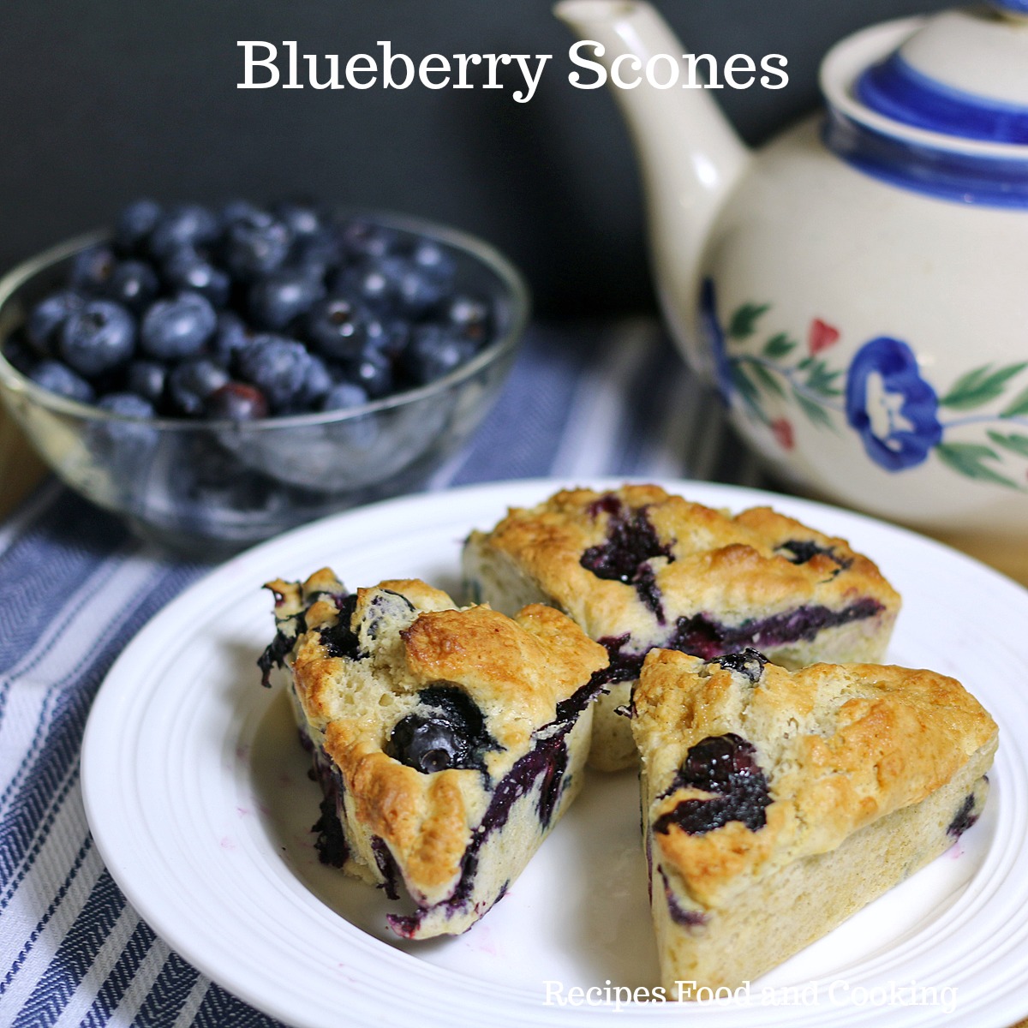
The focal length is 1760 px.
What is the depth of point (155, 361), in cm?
36.1
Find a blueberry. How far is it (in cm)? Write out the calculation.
Pixel: (725, 786)
Endpoints: (665, 833), (756, 751)
Size in the image = sqrt((756 - 665)**2 + (833 - 751)**2) = 122 px
True size ~ 1.9 cm
Depth = focal length * true size / size in the image = 1760 * 1.9 / 122 = 27.4 cm
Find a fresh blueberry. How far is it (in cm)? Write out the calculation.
Pixel: (98, 337)
Endpoints: (66, 361), (129, 313)
Size in the image = sqrt((129 - 66)**2 + (361 - 313)**2) = 79 px
True size ~ 1.6 cm
Depth = focal length * true size / size in the image = 1760 * 1.6 / 79 = 35.6 cm
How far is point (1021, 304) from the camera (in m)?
0.327
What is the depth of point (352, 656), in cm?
29.1
